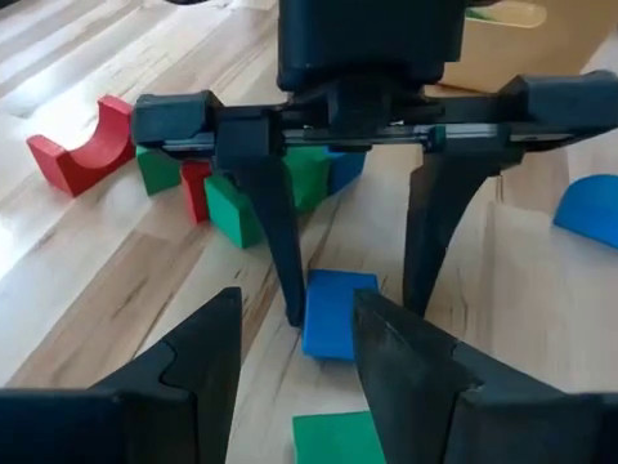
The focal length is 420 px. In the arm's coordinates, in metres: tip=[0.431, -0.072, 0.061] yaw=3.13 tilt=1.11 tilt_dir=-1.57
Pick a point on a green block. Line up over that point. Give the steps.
Green block: at (337, 437)
Where the gripper would land: (293, 410)
Error right in the picture: about 0.013 m
Error up in the picture: about -0.017 m
Picture right, in the arm's axes = (cos(yaw), sin(yaw)) = (cos(3.13), sin(3.13)) = (-1.000, 0.012)
Picture up, in the arm's axes = (-sin(yaw), cos(yaw)) = (-0.012, -1.000)
Move = error right * picture right + error up * picture up = 0.013 * (-1.000, 0.012) + (-0.017) * (-0.012, -1.000) = (-0.013, 0.017) m
Target = tip + move = (0.431, -0.072) + (-0.013, 0.017) = (0.418, -0.055) m
Length of the move = sqrt((-0.013)^2 + 0.017^2) = 0.021 m
Lined up before moving (within 0.02 m)? 0.021 >= 0.02, so no
